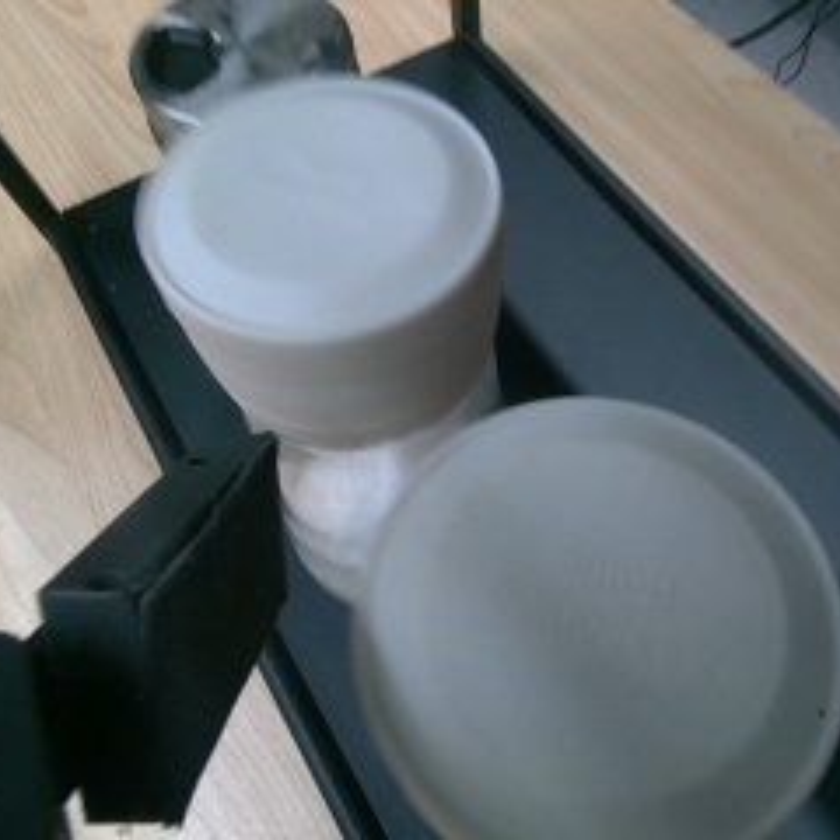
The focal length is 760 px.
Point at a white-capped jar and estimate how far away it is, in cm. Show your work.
Position in the image: (320, 204)
Edge pixels: (226, 385), (503, 236)
Apparent span = sqrt((503 - 226)^2 + (385 - 236)^2) = 315 px
Real span ≈ 5.1 cm
Depth = focal length * real span / apparent span = 760 * 5.1 / 315 = 12.3 cm
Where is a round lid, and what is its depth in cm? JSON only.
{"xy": [600, 617], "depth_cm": 8.7}
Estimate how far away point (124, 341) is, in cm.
27.3
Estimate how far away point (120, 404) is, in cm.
28.0
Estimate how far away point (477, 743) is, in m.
0.081
